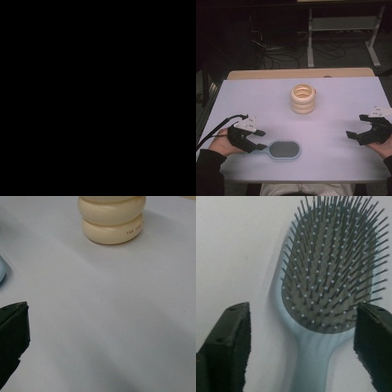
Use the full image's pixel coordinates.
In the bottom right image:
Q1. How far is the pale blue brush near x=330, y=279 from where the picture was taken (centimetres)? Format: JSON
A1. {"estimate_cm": 16.7}

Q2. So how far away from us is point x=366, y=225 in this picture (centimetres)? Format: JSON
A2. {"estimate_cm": 18.9}

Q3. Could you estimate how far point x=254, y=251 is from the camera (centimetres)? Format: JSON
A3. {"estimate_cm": 19.9}

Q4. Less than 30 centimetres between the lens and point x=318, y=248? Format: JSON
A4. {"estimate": true}

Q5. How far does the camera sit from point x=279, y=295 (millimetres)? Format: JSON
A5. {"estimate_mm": 183}

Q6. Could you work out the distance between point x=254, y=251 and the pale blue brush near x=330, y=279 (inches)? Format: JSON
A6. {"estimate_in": 2.8}

